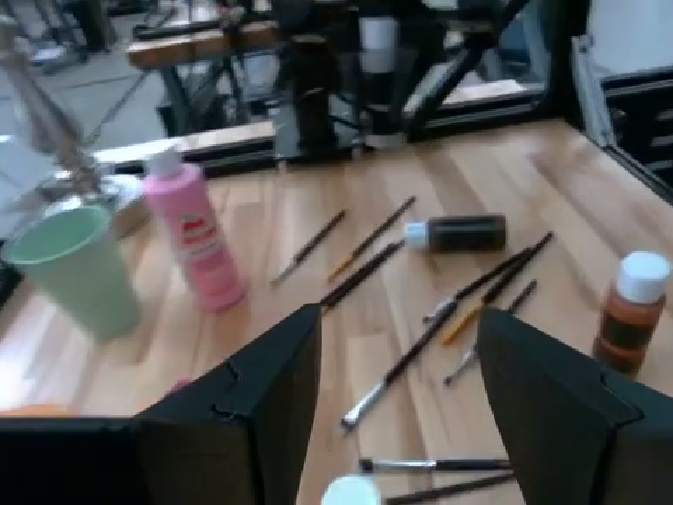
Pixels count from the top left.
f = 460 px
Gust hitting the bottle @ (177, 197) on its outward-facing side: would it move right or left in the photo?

Right.

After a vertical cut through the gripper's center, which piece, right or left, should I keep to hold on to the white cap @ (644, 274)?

Right.

